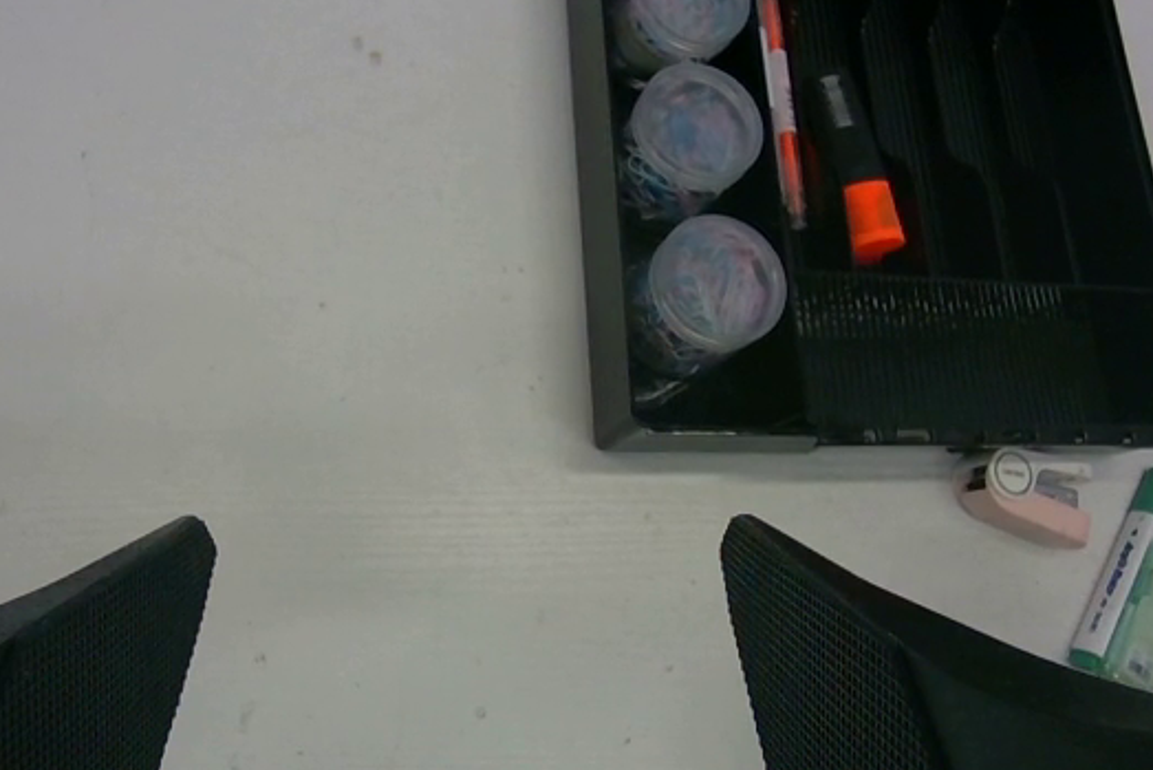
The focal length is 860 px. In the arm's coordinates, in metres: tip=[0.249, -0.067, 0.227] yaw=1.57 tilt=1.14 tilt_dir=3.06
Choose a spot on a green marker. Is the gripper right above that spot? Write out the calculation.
Green marker: pixel (1123, 563)
Where the gripper would land: (376, 641)
Offset right in the image ~ 0.371 m
Offset up in the image ~ 0.042 m
Image right, in the arm's axes = (cos(yaw), sin(yaw)) = (cos(1.57), sin(1.57)) = (0.001, 1.000)
Image up, in the arm's axes = (-sin(yaw), cos(yaw)) = (-1.000, 0.001)
Move = offset right * image right + offset up * image up = 0.371 * (0.001, 1.000) + 0.042 * (-1.000, 0.001) = (-0.042, 0.371) m
Target = tip + move = (0.249, -0.067) + (-0.042, 0.371) = (0.207, 0.304) m
Length of the move = sqrt((-0.042)**2 + 0.371**2) = 0.373 m
Lined up (within 0.02 m)? 0.373 >= 0.02, so no
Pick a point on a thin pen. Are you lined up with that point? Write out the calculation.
Thin pen: pixel (781, 98)
Where the gripper would land: (376, 641)
Offset right in the image ~ 0.196 m
Offset up in the image ~ 0.278 m
Image right, in the arm's axes = (cos(yaw), sin(yaw)) = (cos(1.57), sin(1.57)) = (0.001, 1.000)
Image up, in the arm's axes = (-sin(yaw), cos(yaw)) = (-1.000, 0.001)
Move = offset right * image right + offset up * image up = 0.196 * (0.001, 1.000) + 0.278 * (-1.000, 0.001) = (-0.278, 0.196) m
Target = tip + move = (0.249, -0.067) + (-0.278, 0.196) = (-0.029, 0.129) m
Length of the move = sqrt((-0.278)**2 + 0.196**2) = 0.340 m
Lined up (within 0.02 m)? 0.340 >= 0.02, so no
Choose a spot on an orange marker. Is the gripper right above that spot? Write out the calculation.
Orange marker: pixel (865, 208)
Where the gripper would land: (376, 641)
Offset right in the image ~ 0.221 m
Offset up in the image ~ 0.203 m
Image right, in the arm's axes = (cos(yaw), sin(yaw)) = (cos(1.57), sin(1.57)) = (0.001, 1.000)
Image up, in the arm's axes = (-sin(yaw), cos(yaw)) = (-1.000, 0.001)
Move = offset right * image right + offset up * image up = 0.221 * (0.001, 1.000) + 0.203 * (-1.000, 0.001) = (-0.203, 0.221) m
Target = tip + move = (0.249, -0.067) + (-0.203, 0.221) = (0.046, 0.154) m
Length of the move = sqrt((-0.203)**2 + 0.221**2) = 0.300 m
Lined up (within 0.02 m)? 0.300 >= 0.02, so no
